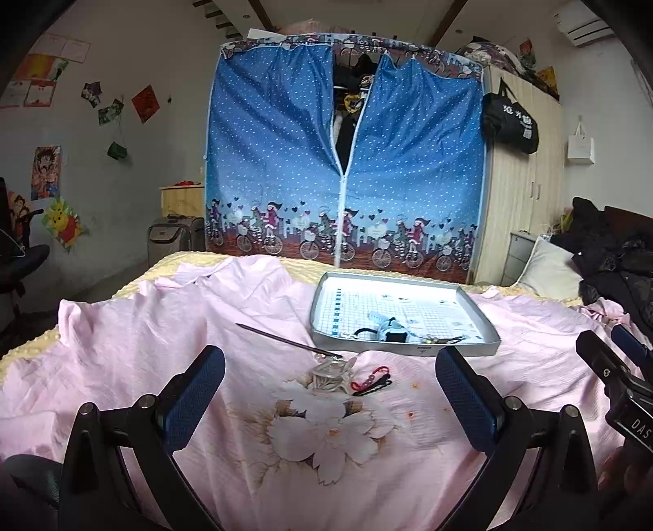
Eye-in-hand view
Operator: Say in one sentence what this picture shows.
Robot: It shows a bedroom seen from a gripper's camera, with a few small items on a pink bed in front of a blue fabric wardrobe.
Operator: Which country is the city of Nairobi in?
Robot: Nairobi is in Kenya.
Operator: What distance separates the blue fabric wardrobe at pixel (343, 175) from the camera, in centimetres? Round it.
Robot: 114
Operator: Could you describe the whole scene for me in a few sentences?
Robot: A bed with a pink floral cover fills the front of a bedroom, with a shallow tray, a thin dark stick and some small cords lying on it. Behind the bed stand a blue fabric wardrobe printed with cyclists and a pale wooden cupboard with a black bag hanging on it. Pictures and cards decorate the wall on the left, and black gripper jaws reach in from the bottom of the view.
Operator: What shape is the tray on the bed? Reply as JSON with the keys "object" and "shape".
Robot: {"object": "tray", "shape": "rectangle with rounded corners"}
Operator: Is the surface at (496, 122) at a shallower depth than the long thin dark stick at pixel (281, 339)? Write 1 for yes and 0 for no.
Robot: 0
